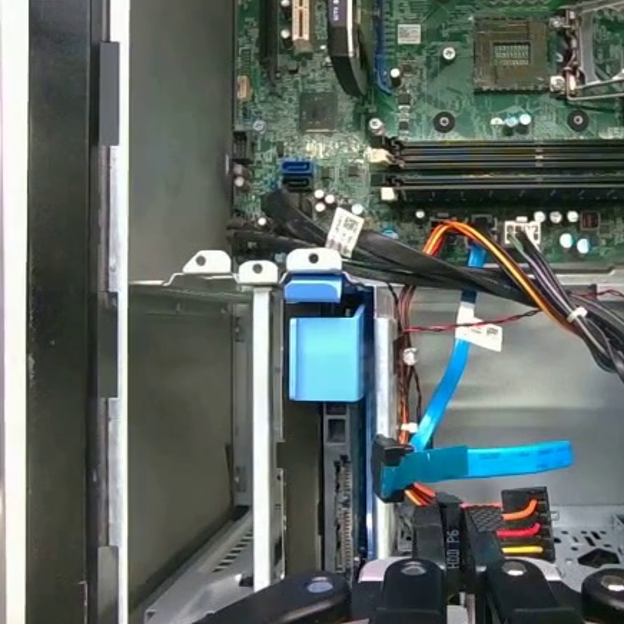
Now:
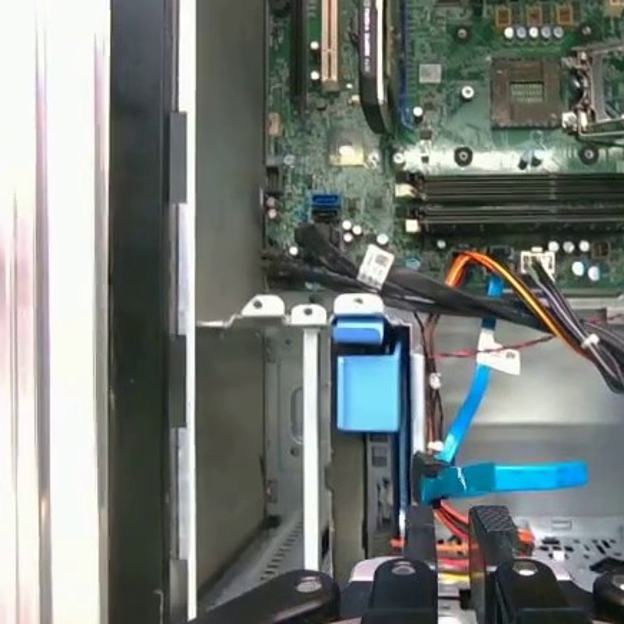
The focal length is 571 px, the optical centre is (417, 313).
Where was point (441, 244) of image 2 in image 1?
[420, 213]
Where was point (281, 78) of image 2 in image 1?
[250, 38]
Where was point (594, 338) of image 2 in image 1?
[582, 310]
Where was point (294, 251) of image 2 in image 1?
[262, 221]
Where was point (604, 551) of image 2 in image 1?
[594, 543]
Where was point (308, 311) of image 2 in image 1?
[257, 268]
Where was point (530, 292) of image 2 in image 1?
[513, 262]
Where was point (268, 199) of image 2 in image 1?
[235, 166]
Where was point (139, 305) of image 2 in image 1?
[62, 258]
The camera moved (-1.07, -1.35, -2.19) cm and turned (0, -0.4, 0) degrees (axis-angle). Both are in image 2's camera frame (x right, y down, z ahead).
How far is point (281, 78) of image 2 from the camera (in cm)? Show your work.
Match in image 1: (250, 38)
Lens distortion: small
Without the rotation = (250, 38) rotated by (0, 0.4, 0) degrees = (254, 39)
Disparity in y = 39 - 78 = -39 px
Pixels from centre = 39 - 313 = -274 px
Depth = (focal length * move down - pixels from centre * move ahead) / disparity = (571 * (-1.35) - (-274) * (-2.19)) / (-39) = (-770.85 - 600.06) / (-39) = -1370.91 / (-39) = 35.2 cm
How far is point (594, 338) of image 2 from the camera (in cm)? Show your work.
Match in image 1: (582, 310)
Lens distortion: small
Without the rotation = (582, 310) rotated by (0, 0.4, 0) degrees = (586, 310)
Disparity in y = 310 - 338 = -28 px
Pixels from centre = 310 - 313 = -3 px
Depth = (focal length * move down - pixels from centre * move ahead) / disparity = (571 * (-1.35) - (-3) * (-2.19)) / (-28) = (-770.85 - 6.57) / (-28) = -777.42 / (-28) = 27.8 cm
